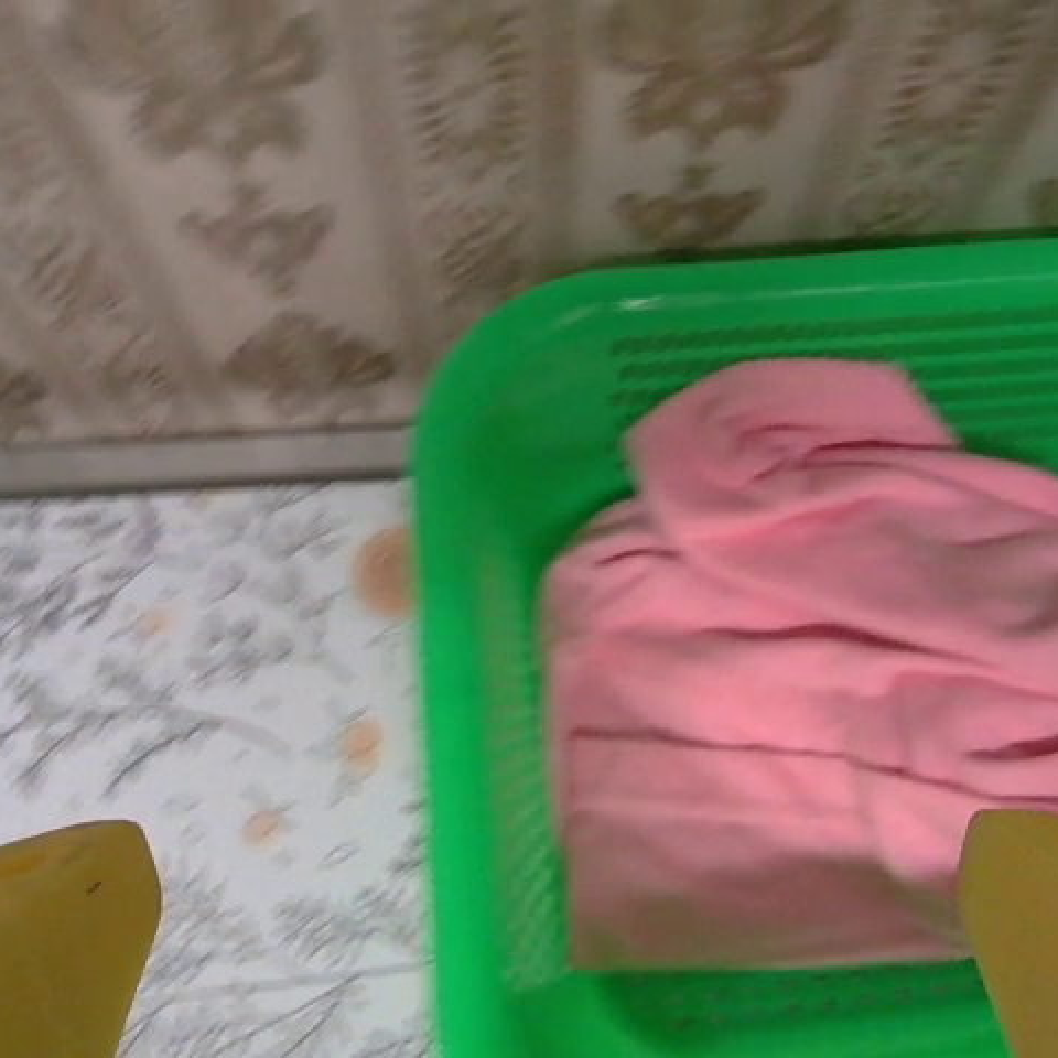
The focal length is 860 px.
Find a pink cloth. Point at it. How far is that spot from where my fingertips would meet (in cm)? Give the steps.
Where the fingertips would meet: at (559, 856), depth ≈ 9.3 cm
Pink cloth: at (847, 633), depth ≈ 28.4 cm
Forward = object depth - fingertip depth = 28.4 - 9.3 = 19.1 cm
Right of the fingertips ≈ 9.8 cm
Down from the fingertips ≈ -0.1 cm
Straight-line distance = √(forward² + right² + down²) = √(19.1² + 9.8² + (-0.1)²) = 21.5 cm
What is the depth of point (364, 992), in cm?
26.9
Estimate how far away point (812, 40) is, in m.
0.235
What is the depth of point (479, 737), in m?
0.212
